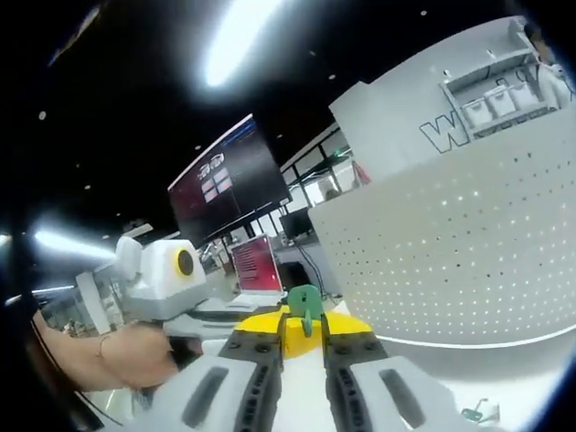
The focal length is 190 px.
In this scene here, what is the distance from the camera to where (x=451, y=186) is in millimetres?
190

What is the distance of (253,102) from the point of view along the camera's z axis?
7.508 ft

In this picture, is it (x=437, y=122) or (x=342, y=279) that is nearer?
(x=342, y=279)

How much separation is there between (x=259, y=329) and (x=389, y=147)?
9.381ft

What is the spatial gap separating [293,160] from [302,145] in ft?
2.241

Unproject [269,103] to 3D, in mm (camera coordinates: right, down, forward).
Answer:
(-289, -1601, 2432)

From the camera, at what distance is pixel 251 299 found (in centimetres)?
78.4

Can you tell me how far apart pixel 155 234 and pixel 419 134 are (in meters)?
6.617

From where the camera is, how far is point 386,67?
6.236 feet

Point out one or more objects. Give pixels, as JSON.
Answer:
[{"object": "pegboard", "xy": [471, 253]}, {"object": "worktop", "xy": [444, 389]}]

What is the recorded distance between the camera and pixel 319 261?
102.93 inches

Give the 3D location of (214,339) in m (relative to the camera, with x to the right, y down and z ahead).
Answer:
(-0.051, 0.081, 0.104)

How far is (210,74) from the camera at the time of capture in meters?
1.388

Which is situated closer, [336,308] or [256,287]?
[336,308]

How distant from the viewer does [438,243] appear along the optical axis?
22.6 centimetres

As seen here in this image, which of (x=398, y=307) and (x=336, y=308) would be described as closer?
(x=398, y=307)

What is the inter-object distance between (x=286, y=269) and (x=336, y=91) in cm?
279.9

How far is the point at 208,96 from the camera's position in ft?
5.915
